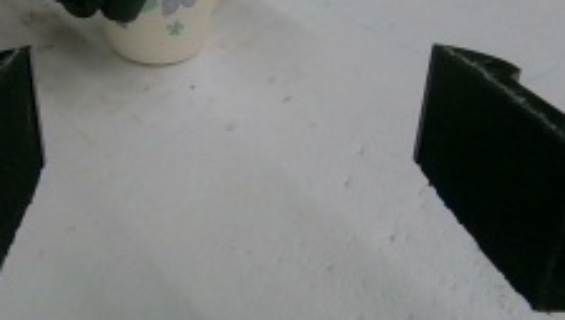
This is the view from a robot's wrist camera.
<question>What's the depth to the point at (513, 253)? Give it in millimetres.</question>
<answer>90 millimetres or so.</answer>
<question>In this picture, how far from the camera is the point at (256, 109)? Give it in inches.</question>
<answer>Looks like 9.8 inches.</answer>
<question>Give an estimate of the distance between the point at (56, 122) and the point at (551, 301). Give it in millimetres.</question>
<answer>It comes to 201 millimetres.</answer>
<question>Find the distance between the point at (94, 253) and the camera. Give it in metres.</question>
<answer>The depth is 0.190 metres.</answer>
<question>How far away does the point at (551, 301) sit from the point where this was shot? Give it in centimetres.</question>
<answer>The depth is 8.7 centimetres.</answer>
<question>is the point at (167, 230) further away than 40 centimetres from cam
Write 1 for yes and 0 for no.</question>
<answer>0</answer>
